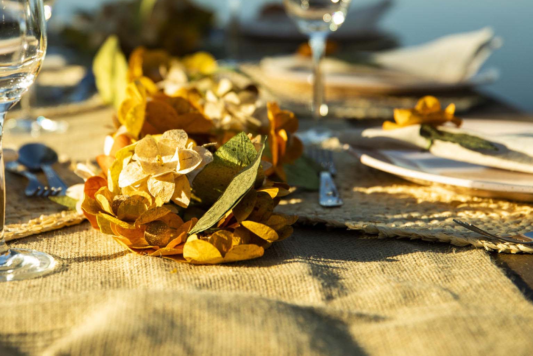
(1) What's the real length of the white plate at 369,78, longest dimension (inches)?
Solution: 10.1
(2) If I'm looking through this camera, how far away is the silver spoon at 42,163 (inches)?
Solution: 40.1
